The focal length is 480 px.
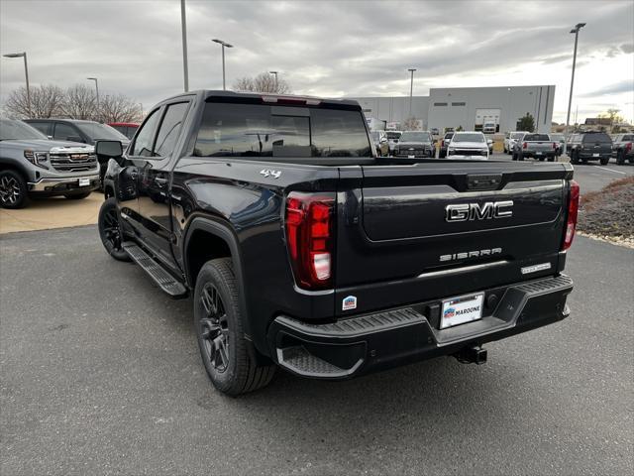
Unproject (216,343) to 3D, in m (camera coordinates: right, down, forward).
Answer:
(-0.65, 0.69, 3.13)

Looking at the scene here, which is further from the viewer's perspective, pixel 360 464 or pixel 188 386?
pixel 188 386

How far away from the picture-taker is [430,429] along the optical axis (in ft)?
9.09

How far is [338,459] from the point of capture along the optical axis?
8.21 feet

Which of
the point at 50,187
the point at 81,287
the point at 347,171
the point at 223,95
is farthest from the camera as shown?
the point at 50,187

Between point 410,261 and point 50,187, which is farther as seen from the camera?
point 50,187

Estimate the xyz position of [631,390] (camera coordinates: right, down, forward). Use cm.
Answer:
(211, 102, 323)

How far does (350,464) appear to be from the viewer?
2.47m

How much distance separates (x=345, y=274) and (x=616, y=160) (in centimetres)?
3119

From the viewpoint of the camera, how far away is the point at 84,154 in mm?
10539

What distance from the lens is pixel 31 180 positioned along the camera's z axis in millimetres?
9742

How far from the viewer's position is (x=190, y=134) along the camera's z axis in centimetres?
368

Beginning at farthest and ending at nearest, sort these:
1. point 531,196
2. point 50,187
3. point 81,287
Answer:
point 50,187 → point 81,287 → point 531,196

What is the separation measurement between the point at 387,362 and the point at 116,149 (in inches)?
162

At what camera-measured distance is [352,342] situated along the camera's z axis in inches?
86.7

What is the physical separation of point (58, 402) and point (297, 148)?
2529 millimetres

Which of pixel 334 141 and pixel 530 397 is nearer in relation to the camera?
pixel 530 397

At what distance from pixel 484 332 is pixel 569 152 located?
32803 millimetres

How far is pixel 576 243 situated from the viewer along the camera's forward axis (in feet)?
24.9

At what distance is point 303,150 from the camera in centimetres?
410

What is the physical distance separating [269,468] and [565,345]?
8.86 ft

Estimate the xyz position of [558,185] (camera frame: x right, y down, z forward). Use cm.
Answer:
(147, -32, 293)

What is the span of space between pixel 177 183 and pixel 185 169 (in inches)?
6.2
